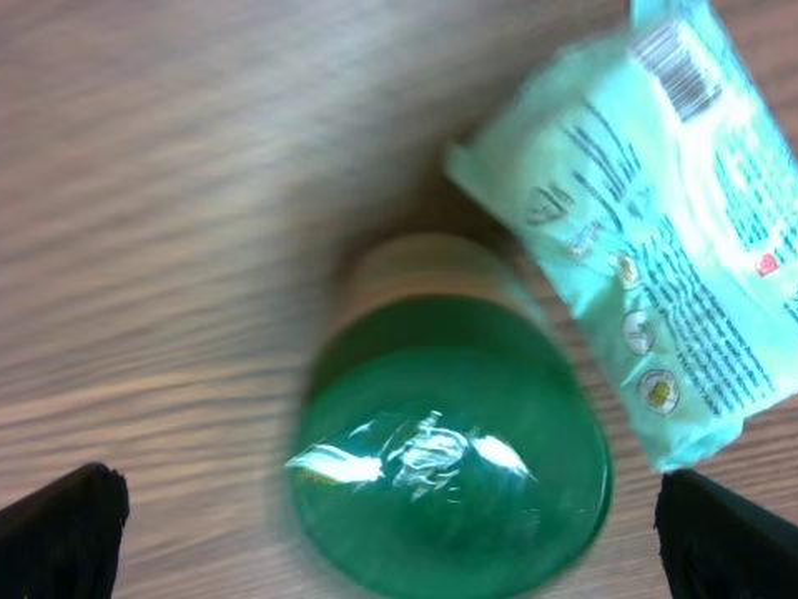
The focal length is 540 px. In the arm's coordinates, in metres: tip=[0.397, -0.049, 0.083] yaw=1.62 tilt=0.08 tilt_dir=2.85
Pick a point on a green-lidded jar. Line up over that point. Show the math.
Green-lidded jar: pixel (449, 468)
Where the gripper would land: (401, 484)
Offset right in the image ≈ 0.009 m
Offset up in the image ≈ 0.004 m
Image right, in the arm's axes = (cos(yaw), sin(yaw)) = (cos(1.62), sin(1.62)) = (-0.049, 0.999)
Image up, in the arm's axes = (-sin(yaw), cos(yaw)) = (-0.999, -0.049)
Move = offset right * image right + offset up * image up = 0.009 * (-0.049, 0.999) + 0.004 * (-0.999, -0.049) = (-0.004, 0.009) m
New position = tip + move = (0.397, -0.049) + (-0.004, 0.009) = (0.393, -0.040) m
Distance to move = sqrt((-0.004)^2 + 0.009^2) = 0.010 m
Lined up already (within 0.02 m)? 0.010 < 0.02, so yes
